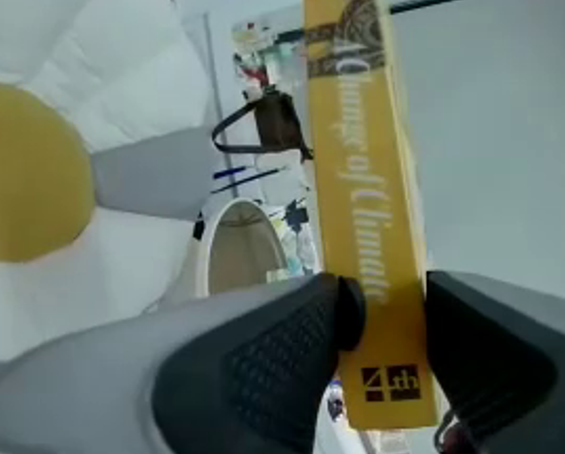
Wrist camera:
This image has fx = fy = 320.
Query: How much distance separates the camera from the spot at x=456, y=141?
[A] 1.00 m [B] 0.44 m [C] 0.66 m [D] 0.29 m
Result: A
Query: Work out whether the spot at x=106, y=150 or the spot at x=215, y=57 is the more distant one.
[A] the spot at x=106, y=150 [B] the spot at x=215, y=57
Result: B
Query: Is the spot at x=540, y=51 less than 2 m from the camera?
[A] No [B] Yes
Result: B
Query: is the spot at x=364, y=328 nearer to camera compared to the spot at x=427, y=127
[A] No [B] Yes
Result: B
